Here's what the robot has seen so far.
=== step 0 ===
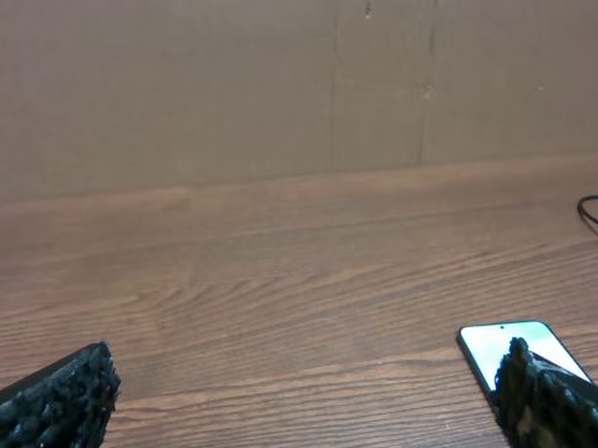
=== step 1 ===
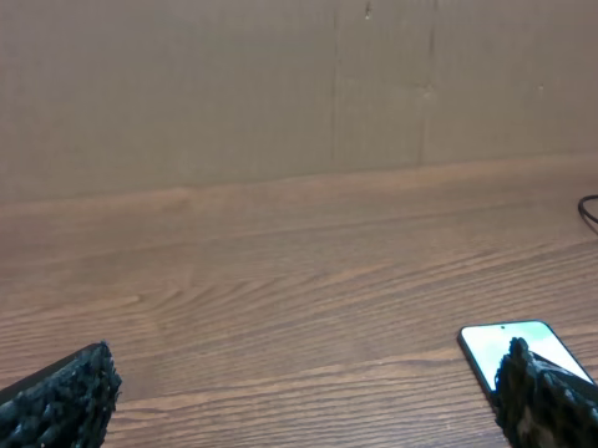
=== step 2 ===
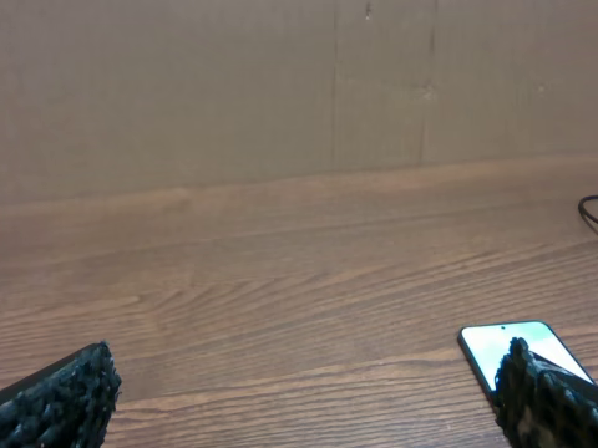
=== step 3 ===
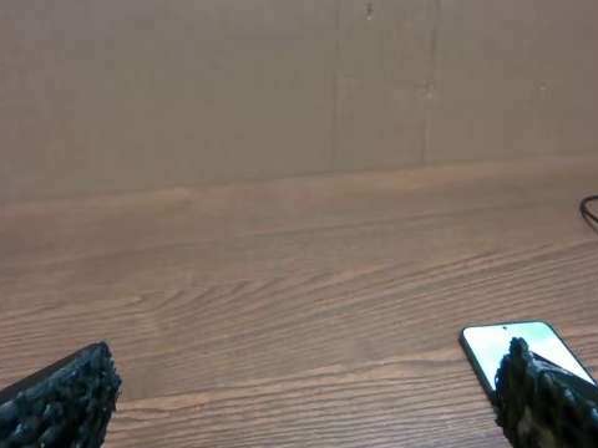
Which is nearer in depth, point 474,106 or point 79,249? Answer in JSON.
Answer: {"estimate": "point 79,249"}
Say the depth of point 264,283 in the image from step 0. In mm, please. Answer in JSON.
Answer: {"estimate_mm": 400}
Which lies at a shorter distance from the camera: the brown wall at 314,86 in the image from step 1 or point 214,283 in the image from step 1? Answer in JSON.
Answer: {"estimate": "point 214,283 in the image from step 1"}
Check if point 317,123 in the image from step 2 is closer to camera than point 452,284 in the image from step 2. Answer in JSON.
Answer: {"estimate": false}
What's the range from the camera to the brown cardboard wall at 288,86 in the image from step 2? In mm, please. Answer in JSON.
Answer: {"estimate_mm": 573}
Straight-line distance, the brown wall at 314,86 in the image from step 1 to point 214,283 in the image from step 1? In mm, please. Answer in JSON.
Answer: {"estimate_mm": 326}
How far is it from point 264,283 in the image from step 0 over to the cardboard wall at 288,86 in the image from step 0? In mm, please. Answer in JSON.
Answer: {"estimate_mm": 307}
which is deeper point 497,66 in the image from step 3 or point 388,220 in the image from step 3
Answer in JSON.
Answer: {"estimate": "point 497,66 in the image from step 3"}
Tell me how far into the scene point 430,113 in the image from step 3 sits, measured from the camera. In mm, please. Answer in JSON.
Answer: {"estimate_mm": 620}
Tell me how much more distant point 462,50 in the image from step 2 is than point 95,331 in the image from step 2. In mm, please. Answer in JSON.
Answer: {"estimate_mm": 234}
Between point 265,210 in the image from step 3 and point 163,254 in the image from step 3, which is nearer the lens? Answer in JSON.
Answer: {"estimate": "point 163,254 in the image from step 3"}
